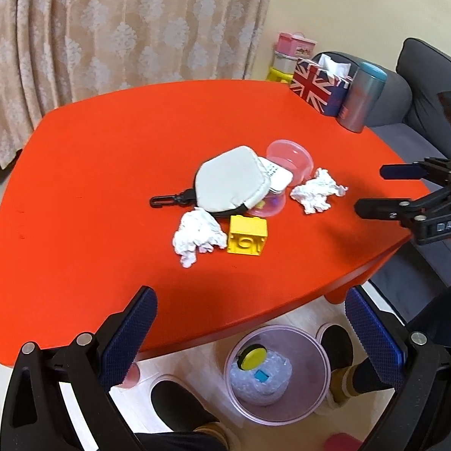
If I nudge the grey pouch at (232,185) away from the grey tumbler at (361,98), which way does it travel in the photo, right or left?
left
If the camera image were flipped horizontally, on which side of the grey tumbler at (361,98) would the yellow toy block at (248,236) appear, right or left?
right
